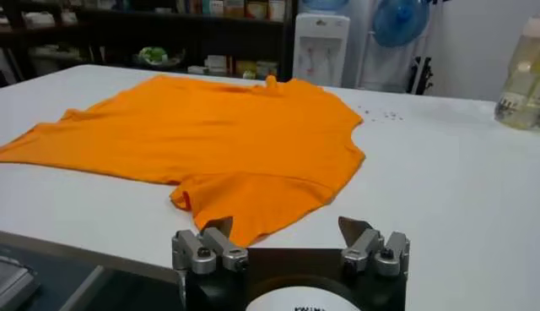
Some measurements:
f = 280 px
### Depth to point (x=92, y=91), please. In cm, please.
65.9

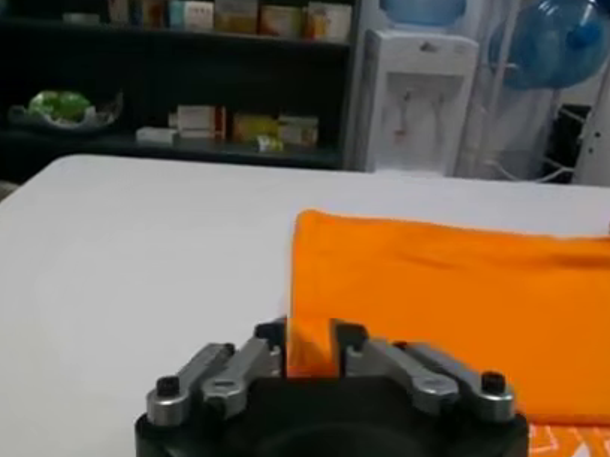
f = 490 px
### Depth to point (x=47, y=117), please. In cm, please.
160.3

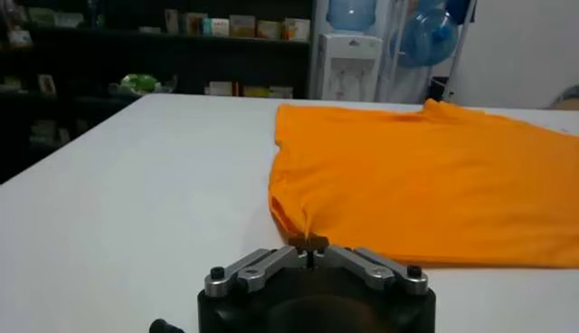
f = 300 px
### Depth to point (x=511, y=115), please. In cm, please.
65.8

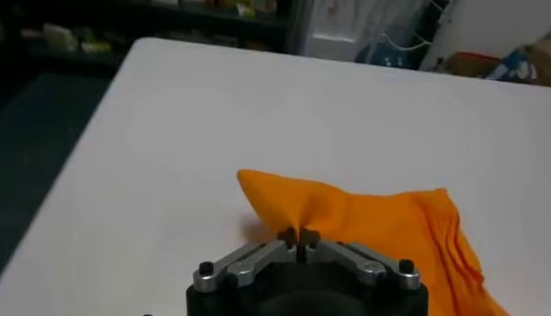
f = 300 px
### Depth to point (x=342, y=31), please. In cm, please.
157.0

